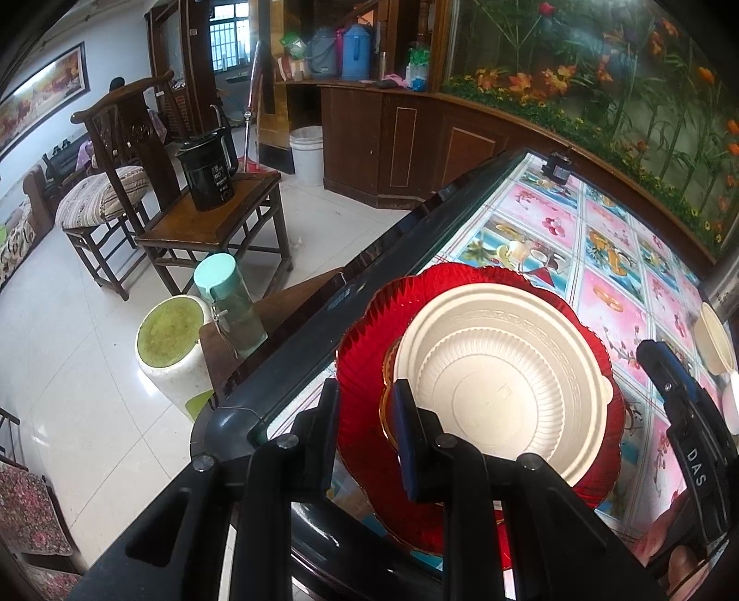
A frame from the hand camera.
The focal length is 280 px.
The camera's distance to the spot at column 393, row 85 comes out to 109 cm.
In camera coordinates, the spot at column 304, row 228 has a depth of 150 cm.
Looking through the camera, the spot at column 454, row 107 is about 107 cm away.
